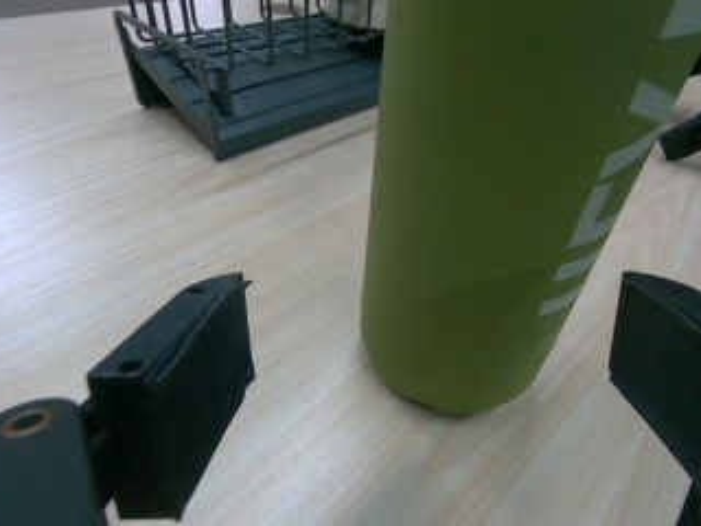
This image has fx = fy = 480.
If I'm looking through this camera, how far away is the point at <303, 255>? Answer in a sentence. The picture puts the point at <303, 255> at a depth of 22.7 cm.
The bottle located at <500, 198> — depth? Answer in a sentence. From the viewpoint of this photo, the bottle located at <500, 198> is 10.1 cm away.
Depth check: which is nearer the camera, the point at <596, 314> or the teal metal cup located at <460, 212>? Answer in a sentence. This image doesn't seem to have a teal metal cup in it.
